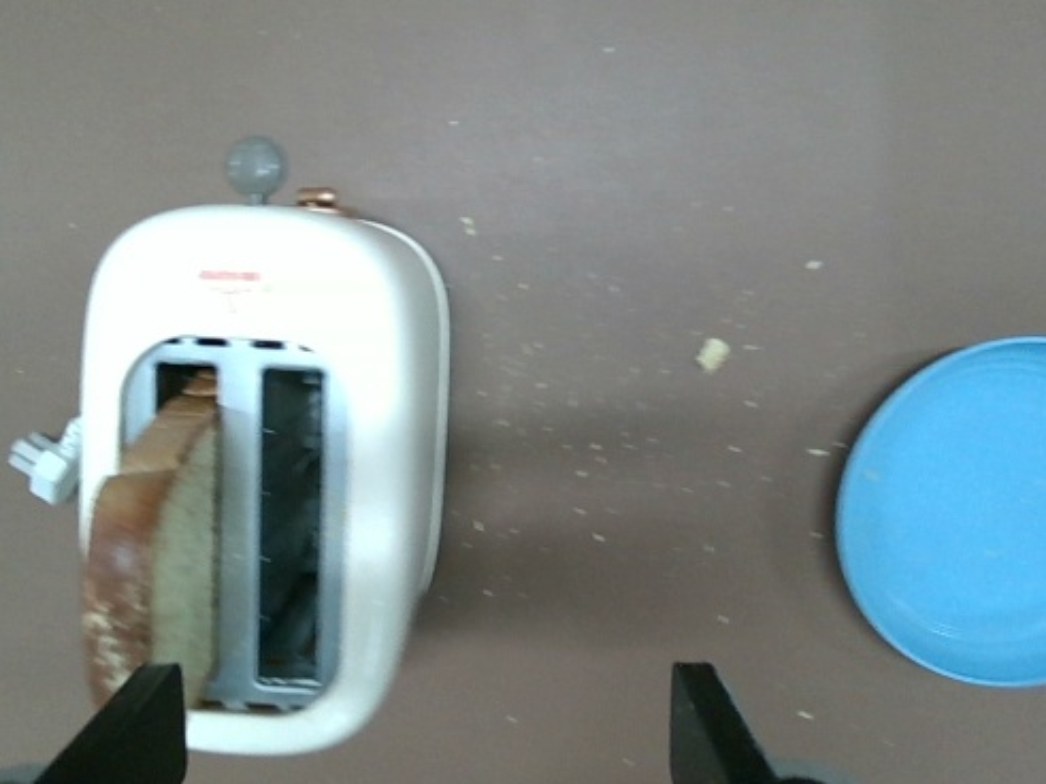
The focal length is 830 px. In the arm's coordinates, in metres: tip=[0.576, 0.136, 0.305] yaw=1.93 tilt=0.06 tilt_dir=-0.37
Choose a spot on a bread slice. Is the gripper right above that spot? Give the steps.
Bread slice: at (156, 514)
Where the gripper would land: (486, 404)
Gap right in the picture ≈ -0.094 m
Gap up in the picture ≈ 0.008 m (as if seen from straight overhead; perspective puts the point's pixel below the landing spot)
Picture right, in the arm's axes = (cos(yaw), sin(yaw)) = (cos(1.93), sin(1.93)) = (-0.352, 0.936)
Picture up, in the arm's axes = (-sin(yaw), cos(yaw)) = (-0.936, -0.352)
Move = gap right × picture right + gap up × picture up = -0.094 × (-0.352, 0.936) + 0.008 × (-0.936, -0.352) = (0.026, -0.091) m
Target = tip + move = (0.576, 0.136) + (0.026, -0.091) = (0.602, 0.045) m
Length of the move = √(0.026² + (-0.091)²) = 0.095 m
Lined up (within 0.02 m)? 0.095 ≥ 0.02, so no
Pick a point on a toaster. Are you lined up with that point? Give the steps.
Toaster: at (312, 307)
Where the gripper would land: (486, 404)
Gap right in the picture ≈ -0.060 m
Gap up in the picture ≈ 0.066 m
Picture right, in the arm's axes = (cos(yaw), sin(yaw)) = (cos(1.93), sin(1.93)) = (-0.352, 0.936)
Picture up, in the arm's axes = (-sin(yaw), cos(yaw)) = (-0.936, -0.352)
Move = gap right × picture right + gap up × picture up = -0.060 × (-0.352, 0.936) + 0.066 × (-0.936, -0.352) = (-0.041, -0.079) m
Target = tip + move = (0.576, 0.136) + (-0.041, -0.079) = (0.535, 0.057) m
Length of the move = √((-0.041)² + (-0.079)²) = 0.089 m
Lined up (within 0.02 m)? 0.089 ≥ 0.02, so no
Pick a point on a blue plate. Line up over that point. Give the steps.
Blue plate: at (998, 493)
Where the gripper would land: (486, 404)
Gap right in the picture ≈ 0.293 m
Gap up in the picture ≈ -0.054 m
Picture right, in the arm's axes = (cos(yaw), sin(yaw)) = (cos(1.93), sin(1.93)) = (-0.352, 0.936)
Picture up, in the arm's axes = (-sin(yaw), cos(yaw)) = (-0.936, -0.352)
Move = gap right × picture right + gap up × picture up = 0.293 × (-0.352, 0.936) + (-0.054) × (-0.936, -0.352) = (-0.053, 0.293) m
Target = tip + move = (0.576, 0.136) + (-0.053, 0.293) = (0.523, 0.429) m
Length of the move = √((-0.053)² + 0.293²) = 0.298 m
Lined up before moving (within 0.02 m)? 0.298 ≥ 0.02, so no
